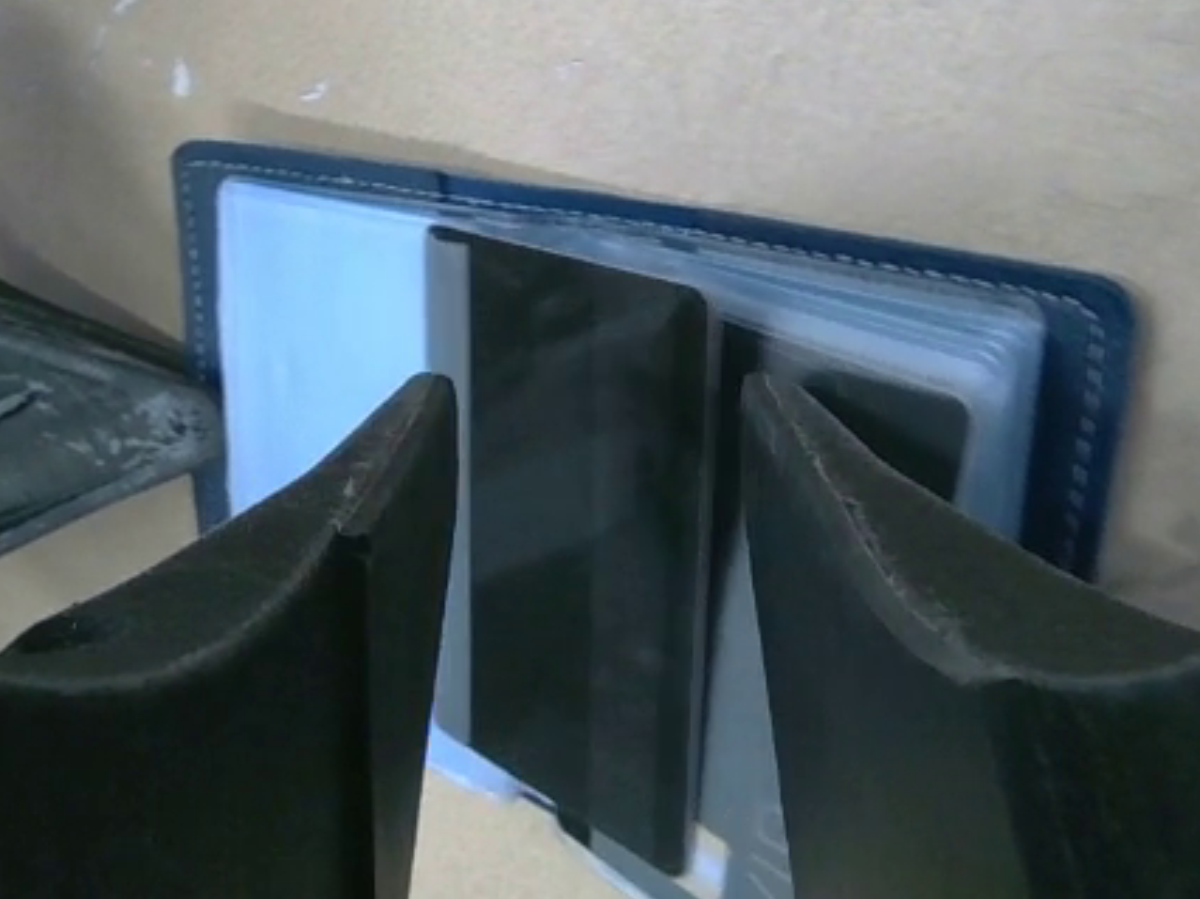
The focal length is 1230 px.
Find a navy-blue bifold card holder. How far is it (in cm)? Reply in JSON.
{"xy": [601, 305], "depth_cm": 16.0}
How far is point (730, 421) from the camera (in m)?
0.154
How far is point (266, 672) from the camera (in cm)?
6.8
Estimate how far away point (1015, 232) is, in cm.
14.5
